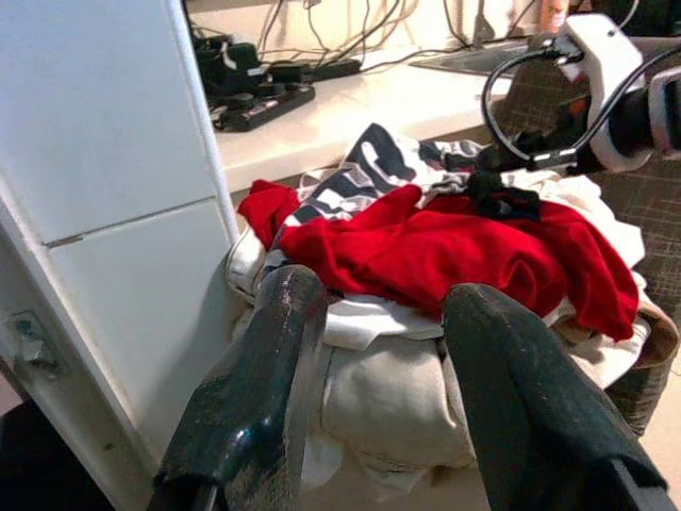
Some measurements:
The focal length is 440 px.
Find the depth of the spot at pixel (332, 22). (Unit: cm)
100.8

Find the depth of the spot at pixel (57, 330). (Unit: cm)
27.8

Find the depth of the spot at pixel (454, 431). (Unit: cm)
25.3

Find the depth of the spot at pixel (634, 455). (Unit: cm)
5.5

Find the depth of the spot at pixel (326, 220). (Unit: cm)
29.8

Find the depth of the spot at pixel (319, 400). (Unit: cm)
28.1

